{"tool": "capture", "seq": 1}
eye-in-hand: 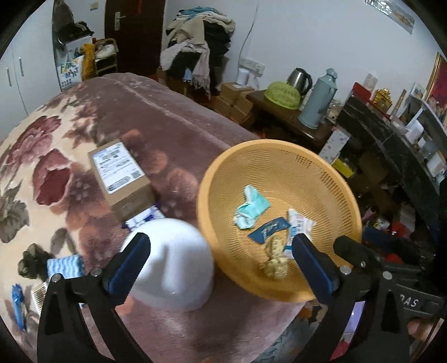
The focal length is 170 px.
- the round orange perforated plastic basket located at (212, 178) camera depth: 9.8 in
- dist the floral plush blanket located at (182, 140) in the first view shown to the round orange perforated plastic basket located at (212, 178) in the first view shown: 9.0 in
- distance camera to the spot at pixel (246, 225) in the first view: 11.8 in
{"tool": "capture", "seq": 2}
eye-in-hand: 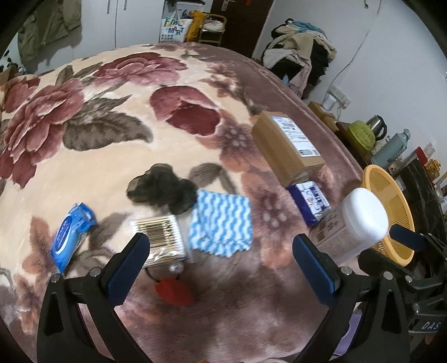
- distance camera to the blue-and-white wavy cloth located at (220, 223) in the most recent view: 10.0 in
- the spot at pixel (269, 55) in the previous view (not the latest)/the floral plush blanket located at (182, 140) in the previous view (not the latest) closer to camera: the floral plush blanket located at (182, 140) in the previous view (not the latest)
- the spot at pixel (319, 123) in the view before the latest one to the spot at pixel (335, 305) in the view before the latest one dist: 44.7 in
